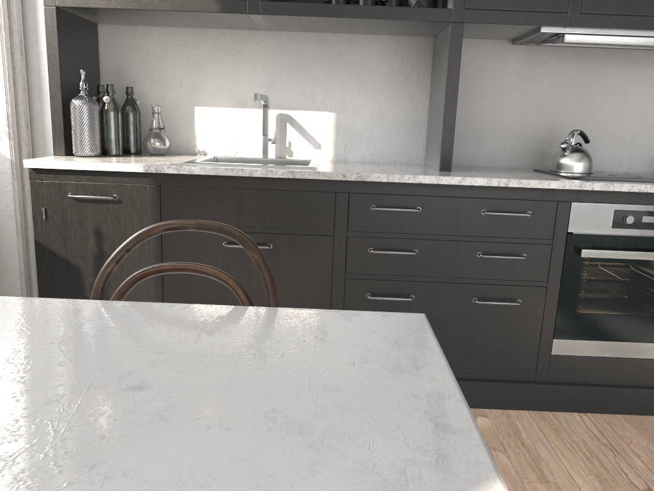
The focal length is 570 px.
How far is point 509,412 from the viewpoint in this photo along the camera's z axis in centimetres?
232

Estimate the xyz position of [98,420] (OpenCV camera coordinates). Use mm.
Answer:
(-266, 197, 658)

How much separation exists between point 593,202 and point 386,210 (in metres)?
0.79

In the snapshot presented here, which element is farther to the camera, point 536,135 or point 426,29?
point 536,135

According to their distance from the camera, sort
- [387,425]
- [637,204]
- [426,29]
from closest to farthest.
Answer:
[387,425], [637,204], [426,29]

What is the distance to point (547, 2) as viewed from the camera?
2.19 metres

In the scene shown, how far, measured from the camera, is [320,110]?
2690 mm

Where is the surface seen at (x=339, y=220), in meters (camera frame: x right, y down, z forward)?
(0.05, -0.11, 2.19)

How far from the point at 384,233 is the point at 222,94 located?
3.59 feet

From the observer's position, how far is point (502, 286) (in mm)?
2239

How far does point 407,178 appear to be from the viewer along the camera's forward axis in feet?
6.96

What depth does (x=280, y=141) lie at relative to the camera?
272 centimetres

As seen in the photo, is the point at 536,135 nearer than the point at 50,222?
No

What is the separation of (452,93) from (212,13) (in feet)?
3.29

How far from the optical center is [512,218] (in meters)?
2.18

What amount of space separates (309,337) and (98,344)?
0.33m

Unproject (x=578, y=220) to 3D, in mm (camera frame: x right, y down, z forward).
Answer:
(970, -113, 2180)

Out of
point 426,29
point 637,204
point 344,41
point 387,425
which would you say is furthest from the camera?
point 344,41

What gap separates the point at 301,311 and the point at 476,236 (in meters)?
1.30

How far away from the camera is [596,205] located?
85.2 inches

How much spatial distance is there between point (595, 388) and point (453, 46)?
1494 mm

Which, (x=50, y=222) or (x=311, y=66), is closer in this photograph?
(x=50, y=222)

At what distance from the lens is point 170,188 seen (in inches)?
85.4
